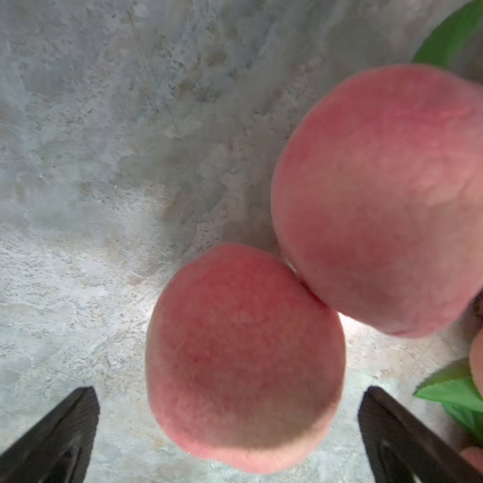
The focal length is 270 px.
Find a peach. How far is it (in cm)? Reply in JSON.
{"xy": [244, 361], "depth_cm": 8.4}
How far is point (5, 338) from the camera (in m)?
0.165
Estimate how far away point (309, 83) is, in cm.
11.7
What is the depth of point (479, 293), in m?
0.147
